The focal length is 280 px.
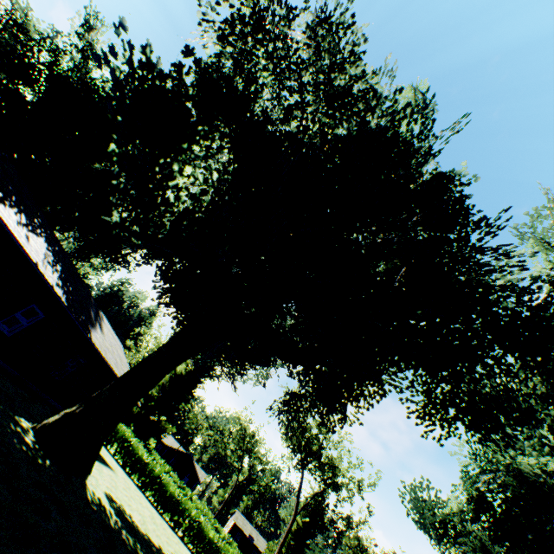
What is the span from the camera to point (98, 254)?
33531 mm

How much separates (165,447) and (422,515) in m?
65.4

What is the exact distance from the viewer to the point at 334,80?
1605 centimetres

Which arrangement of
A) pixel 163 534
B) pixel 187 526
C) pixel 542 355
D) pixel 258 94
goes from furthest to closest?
pixel 187 526 > pixel 163 534 > pixel 258 94 > pixel 542 355

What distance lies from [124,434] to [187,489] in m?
27.1

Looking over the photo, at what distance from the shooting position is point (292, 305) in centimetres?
2373

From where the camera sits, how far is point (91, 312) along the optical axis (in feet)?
61.3

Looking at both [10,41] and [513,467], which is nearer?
[513,467]

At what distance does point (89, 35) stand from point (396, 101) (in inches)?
1187

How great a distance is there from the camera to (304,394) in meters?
22.4

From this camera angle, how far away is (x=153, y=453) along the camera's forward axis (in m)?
44.2

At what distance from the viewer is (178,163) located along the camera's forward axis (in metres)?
11.5

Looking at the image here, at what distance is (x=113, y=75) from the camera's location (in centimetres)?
952

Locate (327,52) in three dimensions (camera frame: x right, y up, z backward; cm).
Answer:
(303, 1346, -1659)

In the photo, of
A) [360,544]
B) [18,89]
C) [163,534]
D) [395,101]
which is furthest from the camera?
[360,544]

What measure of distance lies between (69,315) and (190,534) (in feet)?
63.6

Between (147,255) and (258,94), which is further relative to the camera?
(147,255)

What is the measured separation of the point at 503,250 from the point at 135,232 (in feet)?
63.3

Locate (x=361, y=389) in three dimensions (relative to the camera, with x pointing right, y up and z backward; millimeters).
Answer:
(5813, -7780, -19078)

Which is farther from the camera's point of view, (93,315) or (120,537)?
(93,315)

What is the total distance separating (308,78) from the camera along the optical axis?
1777 cm

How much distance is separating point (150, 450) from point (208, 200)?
39.0 metres

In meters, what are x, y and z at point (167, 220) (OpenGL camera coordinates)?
(-5.61, 2.91, -14.20)
